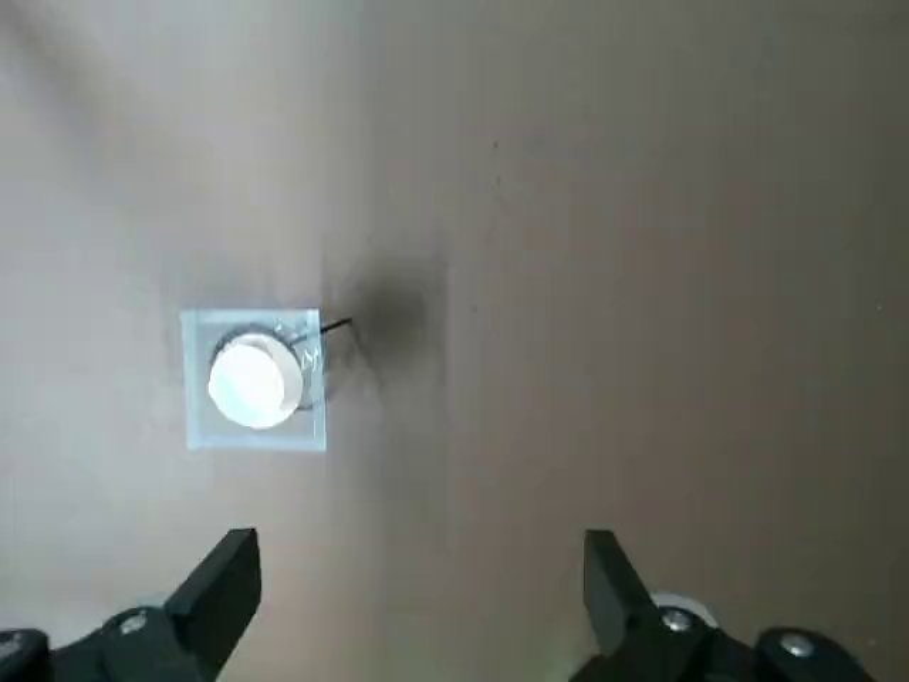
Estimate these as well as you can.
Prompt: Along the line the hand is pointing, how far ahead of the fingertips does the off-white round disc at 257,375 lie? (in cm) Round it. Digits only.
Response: 31

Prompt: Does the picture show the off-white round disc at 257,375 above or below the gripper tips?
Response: above

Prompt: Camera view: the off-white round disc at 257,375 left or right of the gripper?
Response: left

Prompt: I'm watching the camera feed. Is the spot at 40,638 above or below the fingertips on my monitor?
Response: below

